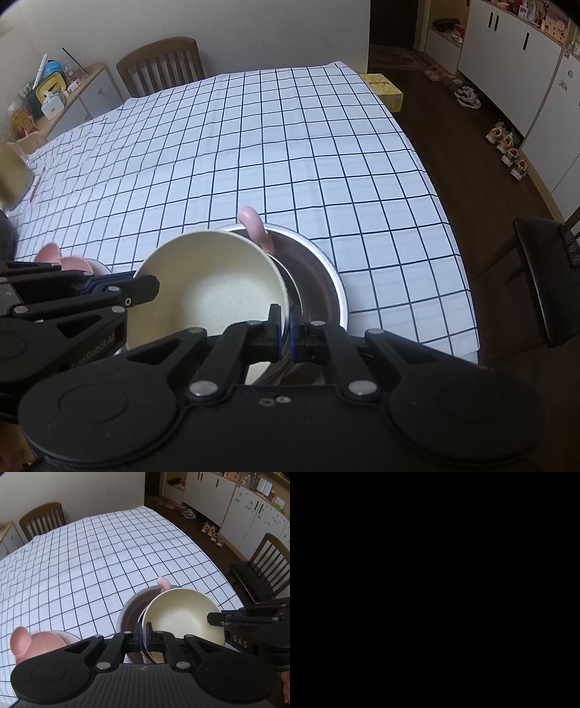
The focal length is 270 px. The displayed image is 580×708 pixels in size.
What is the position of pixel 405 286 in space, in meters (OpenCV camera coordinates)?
(0.137, 0.044, 0.284)

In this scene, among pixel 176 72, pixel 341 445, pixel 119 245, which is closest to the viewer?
pixel 341 445

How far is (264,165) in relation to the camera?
15.49 inches

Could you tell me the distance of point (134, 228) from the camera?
363 millimetres

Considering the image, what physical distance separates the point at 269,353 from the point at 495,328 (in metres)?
1.243

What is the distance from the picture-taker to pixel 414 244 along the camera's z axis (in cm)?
30.6

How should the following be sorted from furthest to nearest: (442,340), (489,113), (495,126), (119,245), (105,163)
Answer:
(489,113) → (495,126) → (105,163) → (119,245) → (442,340)

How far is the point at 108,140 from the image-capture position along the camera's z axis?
1.664 feet

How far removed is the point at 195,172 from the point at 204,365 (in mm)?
389

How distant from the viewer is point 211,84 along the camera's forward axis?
0.558m

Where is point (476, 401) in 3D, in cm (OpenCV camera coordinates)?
(4.4, 3.6, 4.3)

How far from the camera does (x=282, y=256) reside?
0.270 m

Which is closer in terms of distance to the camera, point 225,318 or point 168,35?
point 225,318

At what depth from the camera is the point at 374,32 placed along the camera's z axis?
207.0 cm

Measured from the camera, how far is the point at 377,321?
0.268 m

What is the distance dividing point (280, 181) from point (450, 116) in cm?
192.8

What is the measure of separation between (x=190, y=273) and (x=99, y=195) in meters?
0.383

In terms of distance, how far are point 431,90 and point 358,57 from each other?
1177mm

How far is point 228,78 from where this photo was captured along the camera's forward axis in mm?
566

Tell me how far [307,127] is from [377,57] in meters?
2.496

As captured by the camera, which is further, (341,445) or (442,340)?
(442,340)

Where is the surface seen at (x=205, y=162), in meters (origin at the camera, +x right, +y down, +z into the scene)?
(-0.129, -0.138, 0.412)
